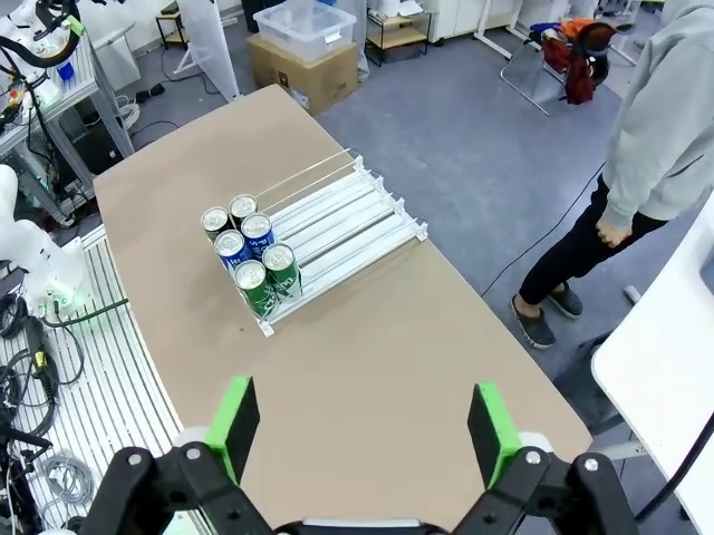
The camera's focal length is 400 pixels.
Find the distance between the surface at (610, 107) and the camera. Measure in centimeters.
Roughly 240 cm
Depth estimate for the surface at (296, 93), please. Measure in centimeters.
Roughly 216 cm
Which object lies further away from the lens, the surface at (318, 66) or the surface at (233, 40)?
The surface at (233, 40)
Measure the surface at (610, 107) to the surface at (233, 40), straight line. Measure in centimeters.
Roughly 300 cm
